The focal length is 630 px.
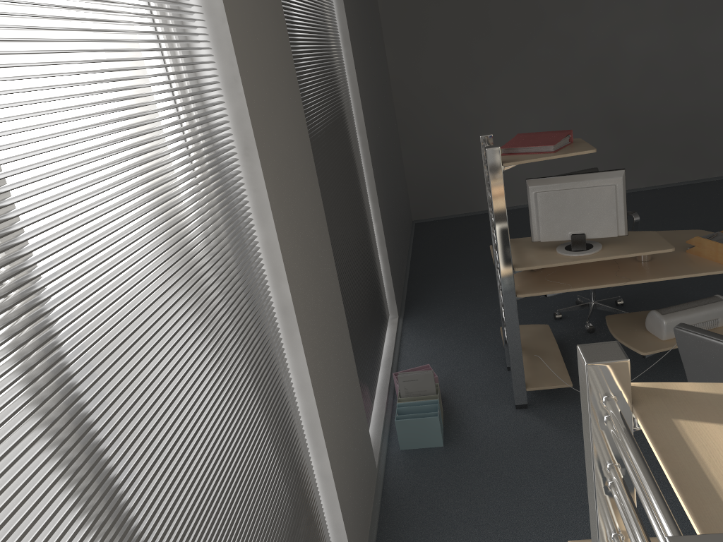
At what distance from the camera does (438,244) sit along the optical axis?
707 cm

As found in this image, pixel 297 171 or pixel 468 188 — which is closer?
pixel 297 171

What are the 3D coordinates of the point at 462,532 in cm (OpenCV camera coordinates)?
(46, 120, 288)

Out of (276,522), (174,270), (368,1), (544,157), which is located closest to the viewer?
(174,270)

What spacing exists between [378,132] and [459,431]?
2898mm

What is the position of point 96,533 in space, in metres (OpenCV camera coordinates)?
(-0.45, 0.44, 1.06)

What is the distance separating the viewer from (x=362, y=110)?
4684 millimetres

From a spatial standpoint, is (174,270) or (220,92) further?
(220,92)

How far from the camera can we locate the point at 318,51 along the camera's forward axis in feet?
11.9

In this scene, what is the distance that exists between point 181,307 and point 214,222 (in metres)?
0.34

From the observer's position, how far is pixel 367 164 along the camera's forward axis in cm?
481

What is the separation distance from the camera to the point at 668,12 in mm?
6972

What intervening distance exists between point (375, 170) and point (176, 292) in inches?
144

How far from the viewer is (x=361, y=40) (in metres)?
5.17

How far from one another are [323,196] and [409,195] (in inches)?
191

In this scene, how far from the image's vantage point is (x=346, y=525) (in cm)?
253

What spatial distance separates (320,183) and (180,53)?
1382mm

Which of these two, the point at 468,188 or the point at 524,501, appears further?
the point at 468,188

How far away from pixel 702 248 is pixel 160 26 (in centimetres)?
310

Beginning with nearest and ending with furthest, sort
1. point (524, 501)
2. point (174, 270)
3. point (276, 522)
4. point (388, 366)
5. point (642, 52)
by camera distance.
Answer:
point (174, 270), point (276, 522), point (524, 501), point (388, 366), point (642, 52)

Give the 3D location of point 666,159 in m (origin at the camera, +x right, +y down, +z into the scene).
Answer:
(3.65, -1.34, 7.50)

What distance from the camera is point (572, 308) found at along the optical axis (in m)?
4.69

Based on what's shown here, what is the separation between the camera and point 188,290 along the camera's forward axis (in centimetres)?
153
